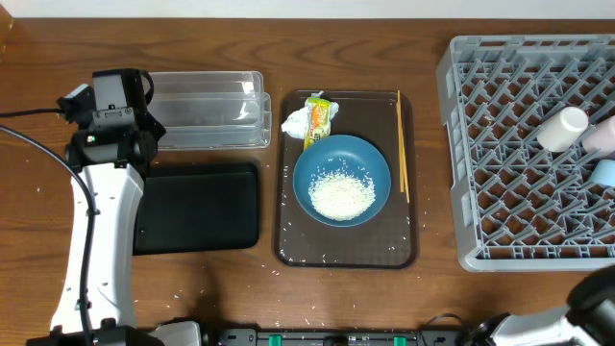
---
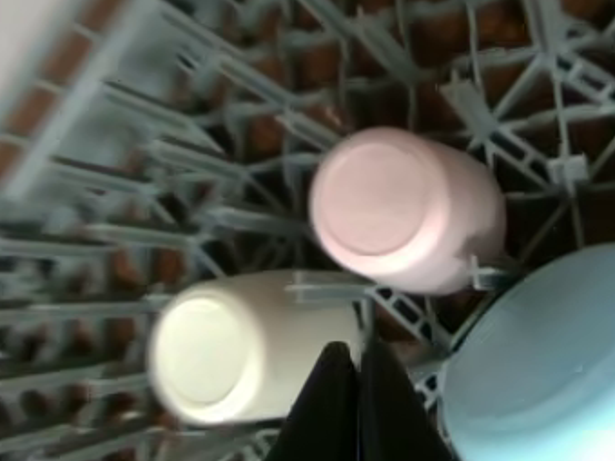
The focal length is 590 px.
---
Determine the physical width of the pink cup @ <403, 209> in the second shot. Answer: approximately 0.057 meters
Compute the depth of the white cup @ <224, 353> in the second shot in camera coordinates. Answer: approximately 0.240 meters
